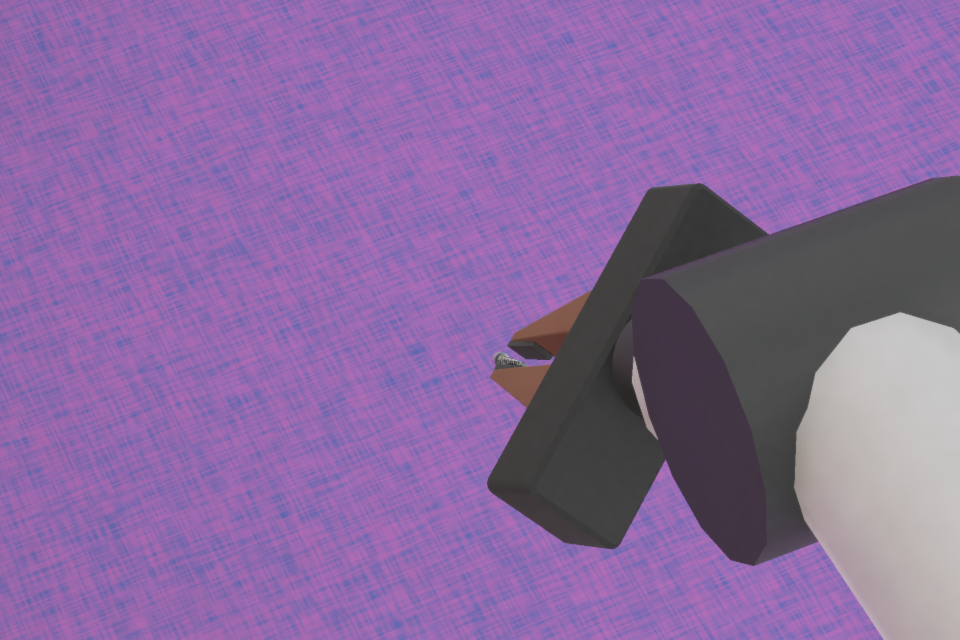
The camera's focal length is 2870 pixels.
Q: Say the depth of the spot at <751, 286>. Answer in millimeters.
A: approximately 864 mm
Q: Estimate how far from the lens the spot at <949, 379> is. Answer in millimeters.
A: approximately 828 mm
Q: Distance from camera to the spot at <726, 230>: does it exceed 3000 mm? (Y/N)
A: N
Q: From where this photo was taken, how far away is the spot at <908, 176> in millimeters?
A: approximately 2383 mm
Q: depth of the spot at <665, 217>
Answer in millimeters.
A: approximately 1017 mm
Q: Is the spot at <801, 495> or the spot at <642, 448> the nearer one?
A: the spot at <801, 495>
